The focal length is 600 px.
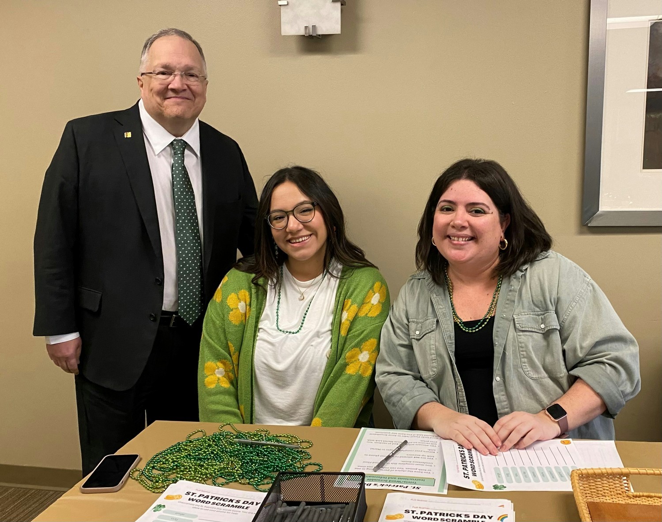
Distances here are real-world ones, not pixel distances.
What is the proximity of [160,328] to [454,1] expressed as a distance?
5.47ft

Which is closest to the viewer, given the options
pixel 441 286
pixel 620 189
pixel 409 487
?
pixel 409 487

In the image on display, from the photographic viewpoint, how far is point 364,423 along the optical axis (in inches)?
78.0

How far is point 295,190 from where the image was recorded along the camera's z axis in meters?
2.01

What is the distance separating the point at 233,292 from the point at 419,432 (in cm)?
82

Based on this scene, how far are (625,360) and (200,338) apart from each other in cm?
142

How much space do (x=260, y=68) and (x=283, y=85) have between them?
0.12 metres

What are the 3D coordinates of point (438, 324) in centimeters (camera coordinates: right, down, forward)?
(32, 19, 179)

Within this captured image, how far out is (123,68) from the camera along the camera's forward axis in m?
2.56

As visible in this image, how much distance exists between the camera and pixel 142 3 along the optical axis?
2.52 m

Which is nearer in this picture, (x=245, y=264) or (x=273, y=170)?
(x=245, y=264)

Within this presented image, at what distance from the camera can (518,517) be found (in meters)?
1.09

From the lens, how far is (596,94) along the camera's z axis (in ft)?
7.32

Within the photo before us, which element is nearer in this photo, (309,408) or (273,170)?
(309,408)

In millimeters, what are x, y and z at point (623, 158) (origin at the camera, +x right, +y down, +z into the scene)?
(1096, -386, 2246)

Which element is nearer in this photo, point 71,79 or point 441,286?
point 441,286

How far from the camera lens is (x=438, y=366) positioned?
5.78ft

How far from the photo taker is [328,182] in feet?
8.23

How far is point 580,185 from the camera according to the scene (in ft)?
7.58

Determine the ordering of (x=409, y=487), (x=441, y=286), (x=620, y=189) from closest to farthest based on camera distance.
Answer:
(x=409, y=487), (x=441, y=286), (x=620, y=189)

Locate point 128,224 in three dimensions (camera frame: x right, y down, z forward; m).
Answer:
(-0.70, -0.12, 2.07)

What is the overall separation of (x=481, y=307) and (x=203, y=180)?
3.58 feet

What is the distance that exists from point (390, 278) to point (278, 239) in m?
0.68
